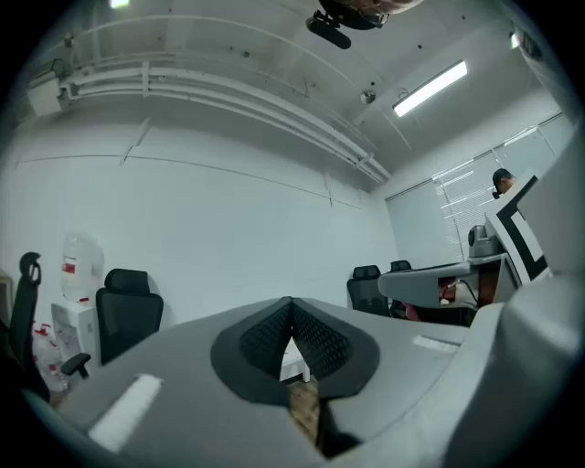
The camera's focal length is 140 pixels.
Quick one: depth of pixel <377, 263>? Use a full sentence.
The estimated depth of pixel <377, 263> from the camera is 87.9 inches.

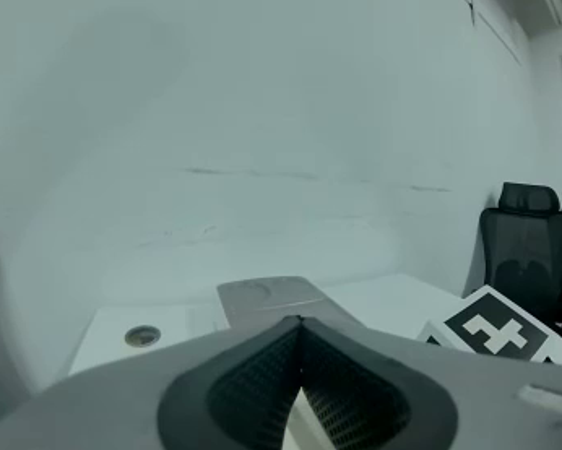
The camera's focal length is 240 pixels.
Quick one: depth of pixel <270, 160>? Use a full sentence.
The estimated depth of pixel <270, 160> from the camera is 23.1 inches.

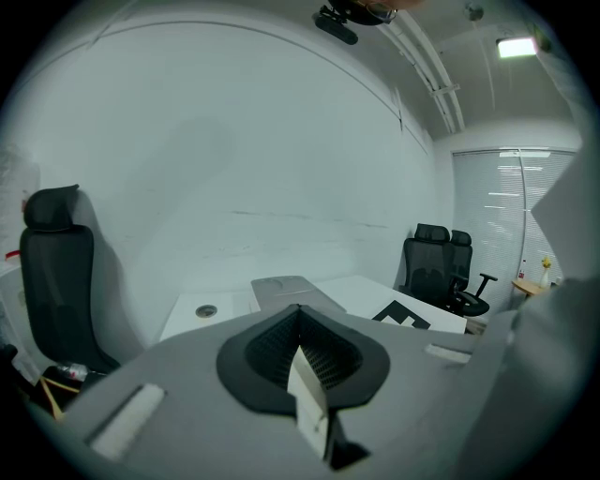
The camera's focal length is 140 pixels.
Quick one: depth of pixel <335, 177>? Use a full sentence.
The estimated depth of pixel <335, 177> from the camera is 26.8 inches.

